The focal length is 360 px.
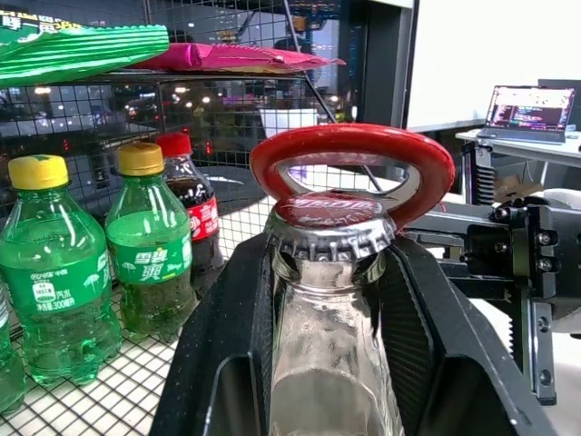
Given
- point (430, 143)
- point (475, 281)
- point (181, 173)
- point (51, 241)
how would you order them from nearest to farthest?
point (430, 143), point (475, 281), point (51, 241), point (181, 173)

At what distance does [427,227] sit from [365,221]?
0.251 feet

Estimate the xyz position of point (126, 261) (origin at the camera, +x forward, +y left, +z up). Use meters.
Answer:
(0.268, 0.123, -0.032)

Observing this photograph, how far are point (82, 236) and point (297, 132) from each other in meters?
0.218

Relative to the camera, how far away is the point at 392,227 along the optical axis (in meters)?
0.086

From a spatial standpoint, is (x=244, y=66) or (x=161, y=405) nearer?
(x=161, y=405)

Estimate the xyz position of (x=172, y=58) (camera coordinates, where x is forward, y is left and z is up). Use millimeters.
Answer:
(189, 63, 84)

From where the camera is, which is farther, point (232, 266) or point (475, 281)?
point (475, 281)

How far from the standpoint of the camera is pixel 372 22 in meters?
1.059

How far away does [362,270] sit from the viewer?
82 millimetres

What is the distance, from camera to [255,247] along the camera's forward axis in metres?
0.092

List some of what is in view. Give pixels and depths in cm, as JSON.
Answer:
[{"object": "crown cap", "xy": [330, 218], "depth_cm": 8.3}]

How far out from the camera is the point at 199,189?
335mm

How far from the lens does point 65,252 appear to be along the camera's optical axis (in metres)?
0.233

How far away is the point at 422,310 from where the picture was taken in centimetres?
7.0

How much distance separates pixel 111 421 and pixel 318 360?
0.212 meters

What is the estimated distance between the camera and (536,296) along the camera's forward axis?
0.451 feet

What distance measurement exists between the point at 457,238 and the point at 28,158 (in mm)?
249
